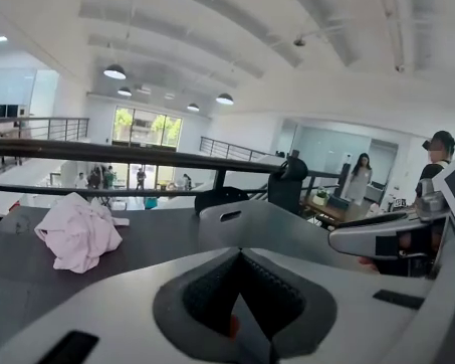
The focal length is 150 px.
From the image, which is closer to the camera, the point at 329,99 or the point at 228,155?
the point at 329,99

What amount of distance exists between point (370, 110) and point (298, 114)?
180.1 centimetres

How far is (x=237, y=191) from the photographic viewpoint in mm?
860

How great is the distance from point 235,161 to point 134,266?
2.623 ft

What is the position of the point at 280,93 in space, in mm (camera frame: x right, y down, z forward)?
(1573, -2635, 3951)

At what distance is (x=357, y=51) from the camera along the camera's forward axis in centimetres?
180.7

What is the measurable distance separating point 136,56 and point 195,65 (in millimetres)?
1985

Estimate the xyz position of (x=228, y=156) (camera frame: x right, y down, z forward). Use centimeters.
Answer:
(3.6, -103.0, 602.0)

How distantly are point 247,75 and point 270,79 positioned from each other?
2.711 ft

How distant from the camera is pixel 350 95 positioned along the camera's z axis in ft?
8.245

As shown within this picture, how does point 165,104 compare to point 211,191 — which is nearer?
point 211,191

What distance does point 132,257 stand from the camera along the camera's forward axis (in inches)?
15.79

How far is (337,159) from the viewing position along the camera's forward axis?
4161 millimetres

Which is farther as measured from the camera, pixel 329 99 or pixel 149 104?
pixel 149 104

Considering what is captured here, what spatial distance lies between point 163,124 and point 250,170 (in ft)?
21.158

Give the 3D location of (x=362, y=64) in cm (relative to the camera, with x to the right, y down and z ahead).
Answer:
(293.2, -258.5, 203.2)

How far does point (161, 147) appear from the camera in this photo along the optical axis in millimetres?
6584

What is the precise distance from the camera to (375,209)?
315.4 cm

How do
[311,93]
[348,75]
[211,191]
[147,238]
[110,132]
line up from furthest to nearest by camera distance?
1. [110,132]
2. [311,93]
3. [348,75]
4. [211,191]
5. [147,238]

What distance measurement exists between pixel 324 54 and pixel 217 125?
490.3cm

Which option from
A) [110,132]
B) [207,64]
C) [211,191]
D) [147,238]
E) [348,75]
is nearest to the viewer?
[147,238]

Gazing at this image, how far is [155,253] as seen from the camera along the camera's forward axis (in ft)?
1.453

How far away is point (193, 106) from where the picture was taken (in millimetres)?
5981
